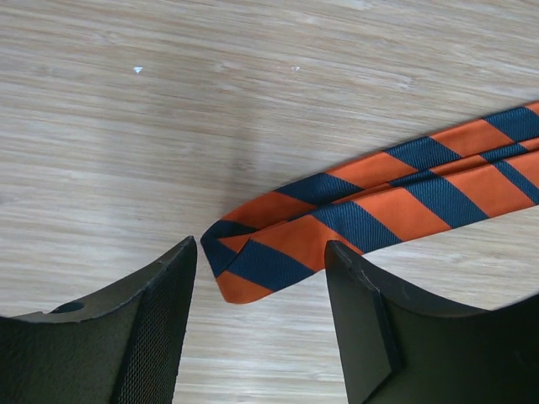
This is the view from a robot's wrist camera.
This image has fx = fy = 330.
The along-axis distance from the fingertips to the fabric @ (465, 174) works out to 2.0 in.
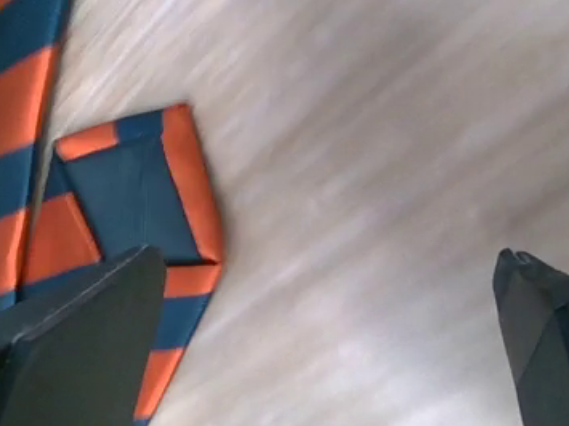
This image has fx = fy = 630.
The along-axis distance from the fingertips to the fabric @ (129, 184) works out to 1.5 in.
